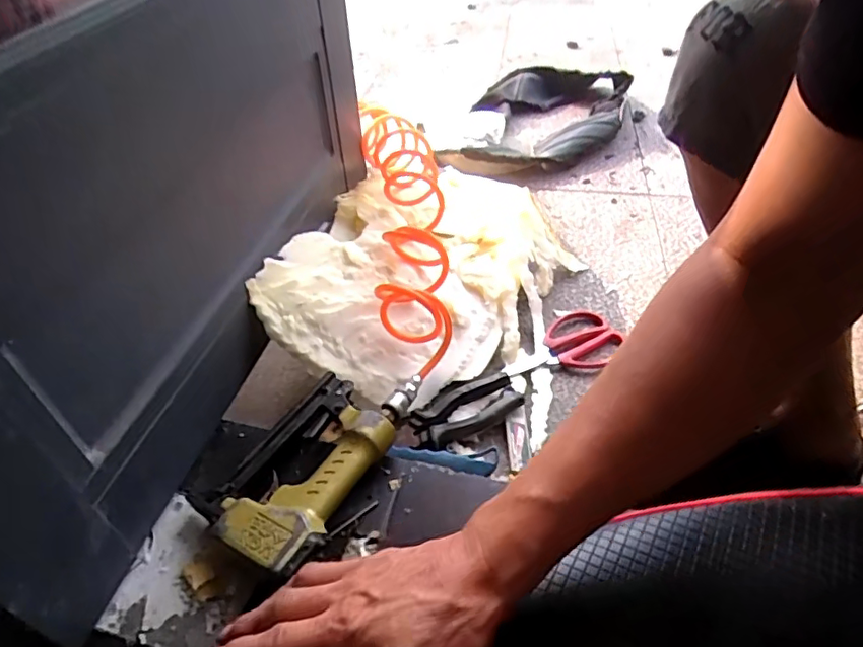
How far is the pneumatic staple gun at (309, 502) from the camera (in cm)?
51.2
